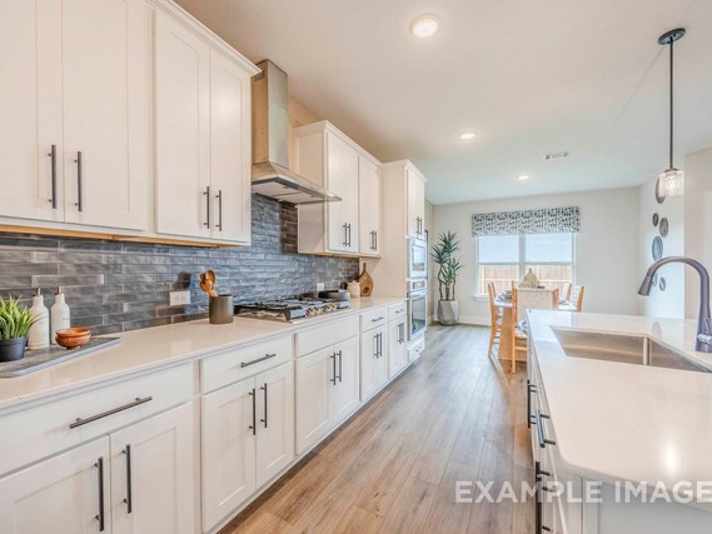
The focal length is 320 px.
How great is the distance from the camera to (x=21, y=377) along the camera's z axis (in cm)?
92

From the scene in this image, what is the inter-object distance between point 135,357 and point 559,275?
7135 millimetres

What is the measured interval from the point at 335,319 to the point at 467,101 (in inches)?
87.3

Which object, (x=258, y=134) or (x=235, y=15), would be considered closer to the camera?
(x=235, y=15)

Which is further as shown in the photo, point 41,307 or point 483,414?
point 483,414

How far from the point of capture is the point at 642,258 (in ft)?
19.0

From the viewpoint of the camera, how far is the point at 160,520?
116cm

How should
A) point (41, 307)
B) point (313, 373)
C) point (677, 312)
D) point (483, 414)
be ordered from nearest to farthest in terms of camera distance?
point (41, 307) < point (313, 373) < point (483, 414) < point (677, 312)

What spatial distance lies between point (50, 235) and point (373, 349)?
7.54 ft

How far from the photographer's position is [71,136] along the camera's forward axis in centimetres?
116

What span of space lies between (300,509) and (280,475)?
0.86 ft

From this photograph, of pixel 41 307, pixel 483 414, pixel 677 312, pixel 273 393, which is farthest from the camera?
pixel 677 312

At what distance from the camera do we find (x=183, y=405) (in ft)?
4.06

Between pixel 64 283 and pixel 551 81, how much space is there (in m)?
3.43

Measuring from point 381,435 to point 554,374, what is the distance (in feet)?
5.24

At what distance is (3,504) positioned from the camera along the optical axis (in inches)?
31.7

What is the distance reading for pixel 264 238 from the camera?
2510 mm

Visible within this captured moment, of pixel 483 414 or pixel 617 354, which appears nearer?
pixel 617 354

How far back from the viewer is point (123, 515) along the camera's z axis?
3.45 feet

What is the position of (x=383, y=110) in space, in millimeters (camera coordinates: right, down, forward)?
(248, -1460, 3000)

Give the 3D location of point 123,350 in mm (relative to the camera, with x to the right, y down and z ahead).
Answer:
(-937, 336, 1249)

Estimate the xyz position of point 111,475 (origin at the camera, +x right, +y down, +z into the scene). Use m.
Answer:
(-0.80, 0.69, 1.02)

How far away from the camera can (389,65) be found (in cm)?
233
